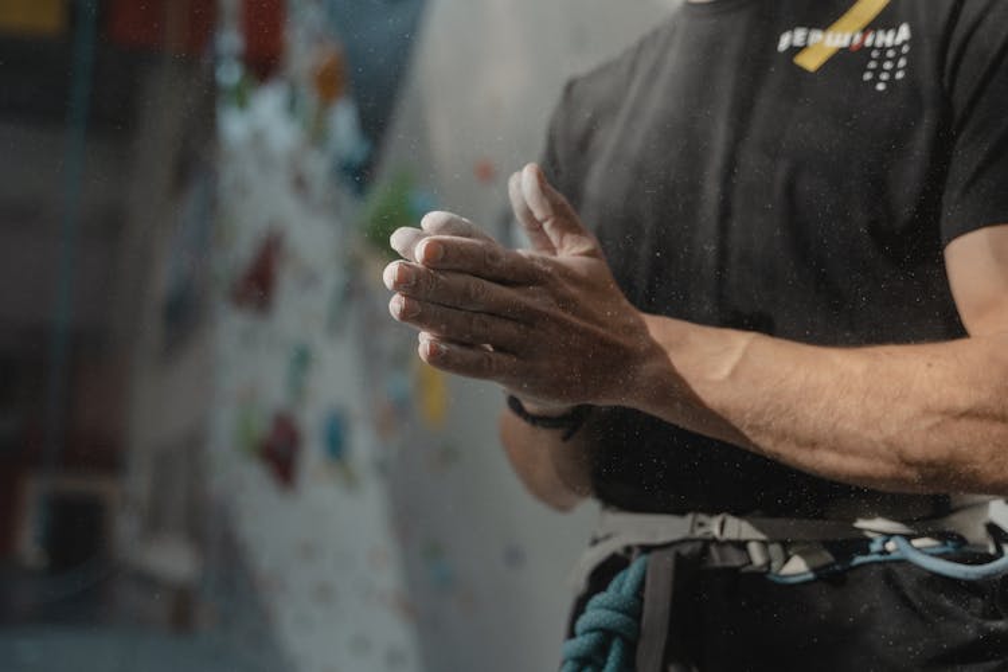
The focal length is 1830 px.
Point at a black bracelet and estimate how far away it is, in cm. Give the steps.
Position in the image: (551, 421)
Edge pixels: (508, 407), (583, 424)
Size in the image = sqrt((583 - 508)^2 + (424 - 407)^2) = 77 px
True size: about 5.3 cm
Distance from the camera = focal length * true size / size in the image = 1830 * 5.3 / 77 = 126.0 cm
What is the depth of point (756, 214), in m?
1.232
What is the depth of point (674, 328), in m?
1.207
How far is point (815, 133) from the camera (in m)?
1.219
